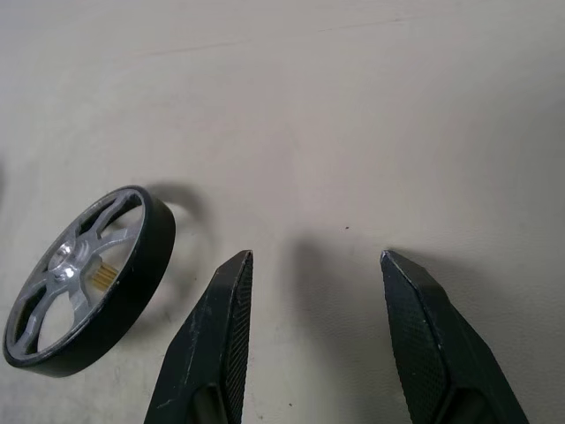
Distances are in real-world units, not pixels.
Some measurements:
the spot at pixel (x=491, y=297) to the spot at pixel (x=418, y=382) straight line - 3.5 centimetres
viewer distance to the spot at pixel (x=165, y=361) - 6.6 centimetres
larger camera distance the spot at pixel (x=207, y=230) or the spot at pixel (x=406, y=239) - The spot at pixel (x=207, y=230)
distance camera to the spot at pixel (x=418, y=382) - 7.3 centimetres
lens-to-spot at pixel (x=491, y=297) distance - 9.2 centimetres
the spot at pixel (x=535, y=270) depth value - 9.0 centimetres
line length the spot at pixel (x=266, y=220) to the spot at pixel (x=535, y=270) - 8.4 centimetres
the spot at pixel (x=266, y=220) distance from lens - 13.1 centimetres
